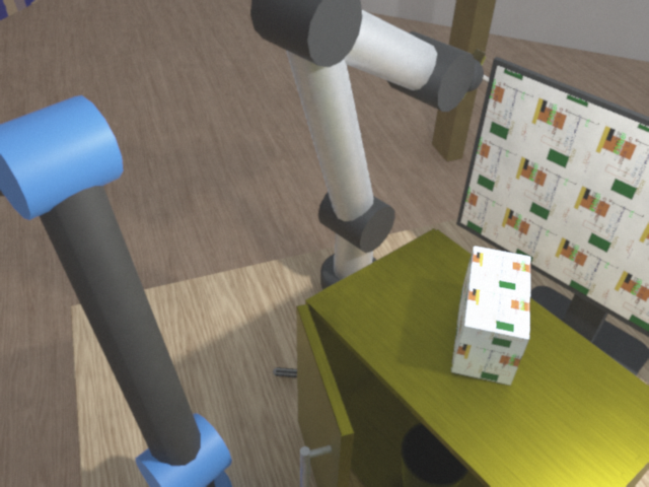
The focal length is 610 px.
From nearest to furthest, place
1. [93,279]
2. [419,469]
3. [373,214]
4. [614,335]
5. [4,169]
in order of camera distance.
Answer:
[4,169], [93,279], [419,469], [373,214], [614,335]

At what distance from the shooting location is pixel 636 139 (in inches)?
31.04

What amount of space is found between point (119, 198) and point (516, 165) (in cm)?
182.5

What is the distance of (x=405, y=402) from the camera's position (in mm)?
648

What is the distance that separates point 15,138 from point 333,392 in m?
0.39

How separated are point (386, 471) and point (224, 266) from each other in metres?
1.37

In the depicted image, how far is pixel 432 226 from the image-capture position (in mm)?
1260

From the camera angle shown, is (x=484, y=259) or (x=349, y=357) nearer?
(x=484, y=259)

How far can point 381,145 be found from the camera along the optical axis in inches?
106.53

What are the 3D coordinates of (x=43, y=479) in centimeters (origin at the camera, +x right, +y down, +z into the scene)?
(-72.0, 60.4, 155.4)

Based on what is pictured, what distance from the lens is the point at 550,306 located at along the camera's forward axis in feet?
3.58

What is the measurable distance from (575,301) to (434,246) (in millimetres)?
332

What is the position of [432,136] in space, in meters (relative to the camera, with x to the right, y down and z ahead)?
(0.493, -0.488, 2.769)

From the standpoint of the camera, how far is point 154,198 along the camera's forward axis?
2.40m

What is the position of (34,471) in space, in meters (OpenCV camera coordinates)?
(-0.748, 0.589, 1.569)

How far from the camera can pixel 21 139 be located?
1.549 ft

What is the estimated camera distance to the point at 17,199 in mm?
496

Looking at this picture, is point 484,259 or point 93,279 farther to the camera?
point 484,259

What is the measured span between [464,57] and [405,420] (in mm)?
539

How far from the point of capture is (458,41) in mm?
2321

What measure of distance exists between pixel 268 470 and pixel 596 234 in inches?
23.20

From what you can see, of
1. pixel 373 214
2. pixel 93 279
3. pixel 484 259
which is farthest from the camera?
pixel 373 214
